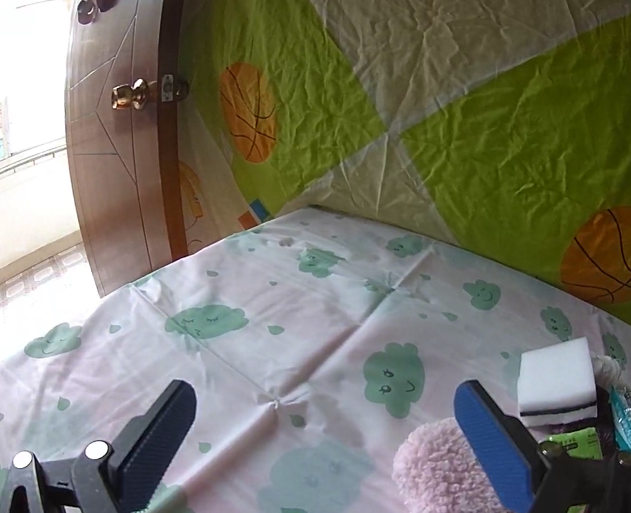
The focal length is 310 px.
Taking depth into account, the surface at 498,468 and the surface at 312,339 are 17.4 cm apart.
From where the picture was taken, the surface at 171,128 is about 52.0 cm away.
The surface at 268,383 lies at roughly 18.5 cm from the camera.
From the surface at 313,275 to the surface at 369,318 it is 8.1 cm.
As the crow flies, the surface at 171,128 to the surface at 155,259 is 31.1 cm.
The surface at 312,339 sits 22.7 cm from the camera.
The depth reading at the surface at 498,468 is 6.3 cm.
